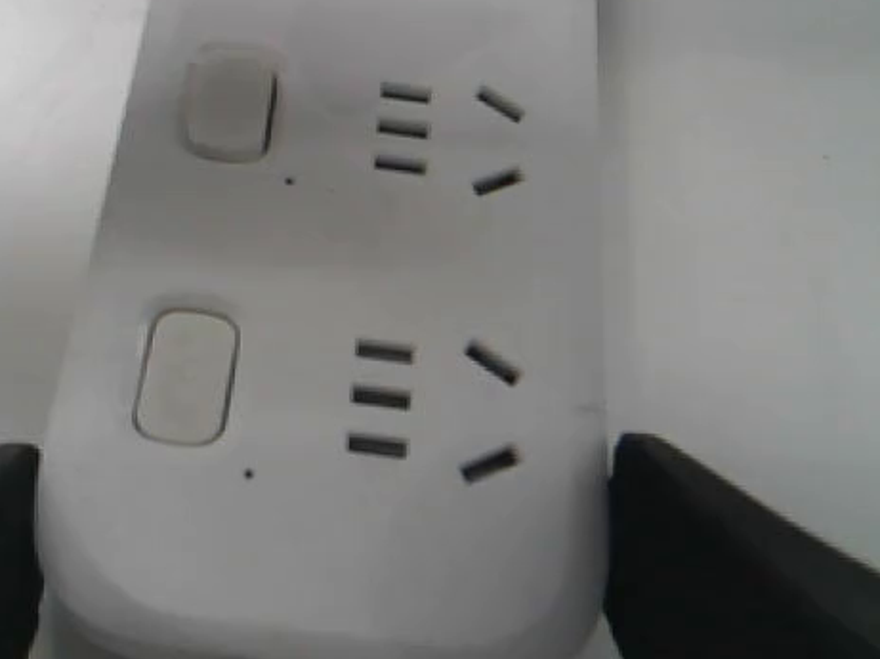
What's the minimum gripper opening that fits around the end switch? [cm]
1.1 cm.

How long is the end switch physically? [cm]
1.7 cm.

